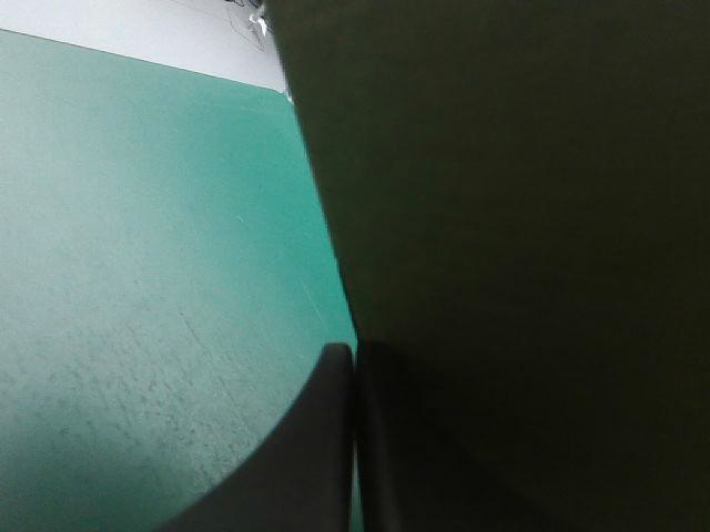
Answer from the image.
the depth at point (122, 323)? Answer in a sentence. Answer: The z-distance from the camera to point (122, 323) is 0.360 m.
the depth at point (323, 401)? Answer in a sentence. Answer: The z-distance from the camera to point (323, 401) is 0.090 m.
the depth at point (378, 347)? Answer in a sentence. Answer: The z-distance from the camera to point (378, 347) is 0.108 m.
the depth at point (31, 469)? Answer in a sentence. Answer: The z-distance from the camera to point (31, 469) is 0.264 m.
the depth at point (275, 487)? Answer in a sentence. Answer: The z-distance from the camera to point (275, 487) is 0.067 m.
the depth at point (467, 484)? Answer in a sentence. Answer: The z-distance from the camera to point (467, 484) is 0.067 m.
